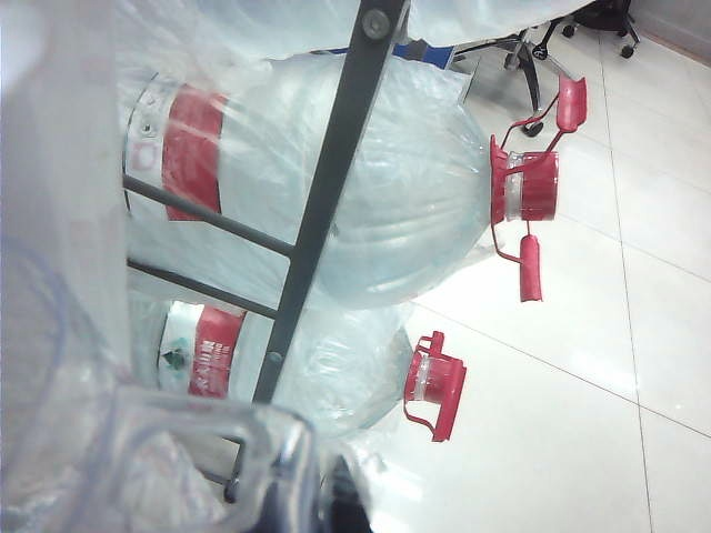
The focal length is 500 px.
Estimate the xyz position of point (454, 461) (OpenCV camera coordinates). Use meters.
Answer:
(0.162, 0.348, 0.909)

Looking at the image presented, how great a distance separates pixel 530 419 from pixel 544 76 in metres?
1.549

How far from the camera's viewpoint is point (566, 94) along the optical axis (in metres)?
0.378

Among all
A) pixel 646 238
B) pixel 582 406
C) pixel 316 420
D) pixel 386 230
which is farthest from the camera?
pixel 646 238

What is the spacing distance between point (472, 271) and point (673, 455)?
57.1cm

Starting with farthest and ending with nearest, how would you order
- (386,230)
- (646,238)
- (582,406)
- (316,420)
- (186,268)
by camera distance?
(646,238)
(582,406)
(316,420)
(186,268)
(386,230)

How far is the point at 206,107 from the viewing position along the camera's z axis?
17.79 inches

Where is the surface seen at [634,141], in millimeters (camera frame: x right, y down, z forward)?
(1068, -500, 2006)

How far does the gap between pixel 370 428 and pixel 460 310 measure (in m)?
0.526

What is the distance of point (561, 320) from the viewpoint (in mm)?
1223

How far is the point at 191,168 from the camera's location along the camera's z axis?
0.441 metres

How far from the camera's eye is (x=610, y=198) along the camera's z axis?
1.668 m

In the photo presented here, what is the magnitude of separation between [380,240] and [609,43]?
2.913 metres

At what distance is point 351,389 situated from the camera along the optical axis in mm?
634

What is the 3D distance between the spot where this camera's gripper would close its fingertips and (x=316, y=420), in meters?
0.560

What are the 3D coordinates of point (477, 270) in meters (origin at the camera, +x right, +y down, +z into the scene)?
(0.280, 0.006, 1.258)

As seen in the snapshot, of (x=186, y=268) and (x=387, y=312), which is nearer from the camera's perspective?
(x=186, y=268)

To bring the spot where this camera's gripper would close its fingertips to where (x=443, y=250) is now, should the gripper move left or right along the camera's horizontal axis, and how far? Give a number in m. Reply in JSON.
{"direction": "right", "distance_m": 0.079}

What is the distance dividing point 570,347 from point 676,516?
380mm

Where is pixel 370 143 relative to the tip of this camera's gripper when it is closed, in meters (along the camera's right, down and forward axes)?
(0.014, -0.137, 0.308)

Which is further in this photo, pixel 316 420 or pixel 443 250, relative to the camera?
pixel 316 420

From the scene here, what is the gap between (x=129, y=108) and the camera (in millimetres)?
473

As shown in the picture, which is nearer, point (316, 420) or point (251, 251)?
point (251, 251)

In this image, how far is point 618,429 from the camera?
41.63 inches

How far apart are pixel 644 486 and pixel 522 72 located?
5.310 ft

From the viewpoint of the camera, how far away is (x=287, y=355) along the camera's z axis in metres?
0.461

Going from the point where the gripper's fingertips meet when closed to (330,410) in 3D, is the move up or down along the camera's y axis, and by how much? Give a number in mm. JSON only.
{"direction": "down", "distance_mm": 141}
